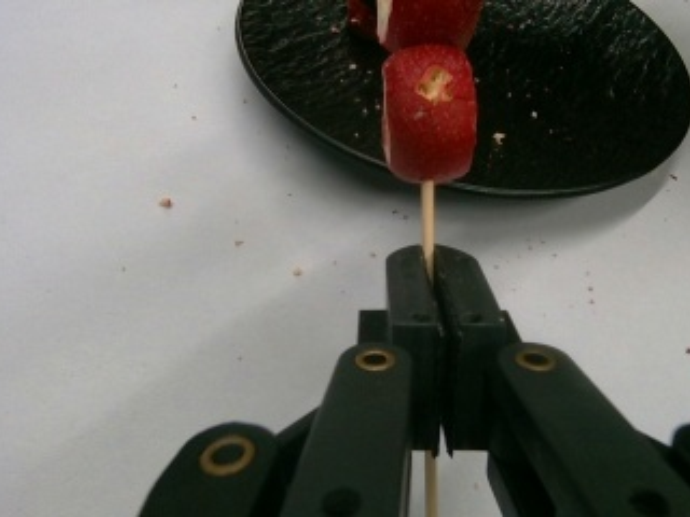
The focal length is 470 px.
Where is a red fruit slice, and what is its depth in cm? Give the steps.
Position in the image: (428, 80)
Endpoints: (429, 46), (429, 179)
Size in the image = 179 - 46 = 133 px
Physical size ≈ 2.6 cm
Distance = focal length × physical size / size in the image = 470 × 2.6 / 133 = 9.2 cm
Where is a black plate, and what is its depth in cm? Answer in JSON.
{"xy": [581, 72], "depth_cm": 22.7}
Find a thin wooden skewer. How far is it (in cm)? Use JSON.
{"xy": [428, 253], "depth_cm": 10.2}
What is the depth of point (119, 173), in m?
0.17
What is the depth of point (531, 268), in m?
0.17
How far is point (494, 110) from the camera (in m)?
0.20
